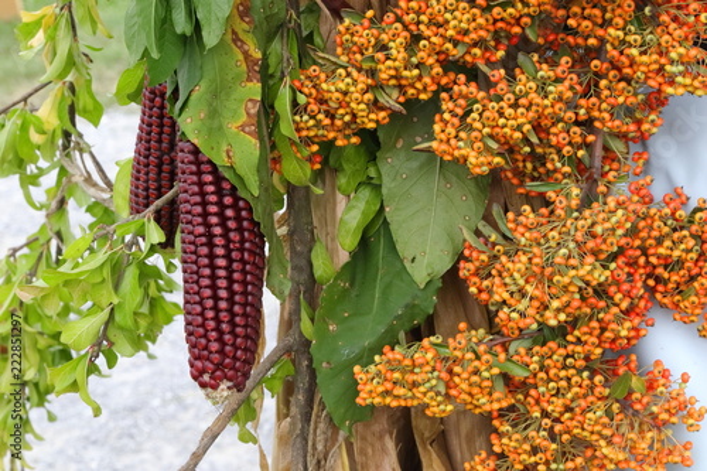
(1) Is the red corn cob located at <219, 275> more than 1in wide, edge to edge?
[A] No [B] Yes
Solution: B
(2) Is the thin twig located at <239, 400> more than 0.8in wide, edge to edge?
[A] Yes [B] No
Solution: B
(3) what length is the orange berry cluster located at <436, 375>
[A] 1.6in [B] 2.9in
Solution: B
